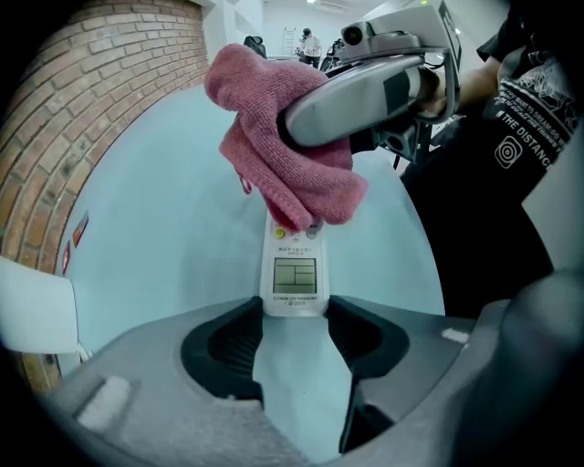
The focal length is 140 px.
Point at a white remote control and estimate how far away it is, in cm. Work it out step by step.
Position in the image: (295, 266)
Edges: (262, 264), (327, 264)
Size in pixels = 327 - 262 = 65 px
True size ≈ 3.7 cm
Depth = focal length * true size / size in pixels = 140 * 3.7 / 65 = 8.0 cm
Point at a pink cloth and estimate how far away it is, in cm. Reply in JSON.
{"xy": [305, 187], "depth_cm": 9.6}
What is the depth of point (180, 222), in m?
0.121
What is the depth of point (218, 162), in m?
0.157
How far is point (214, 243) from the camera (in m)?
0.116
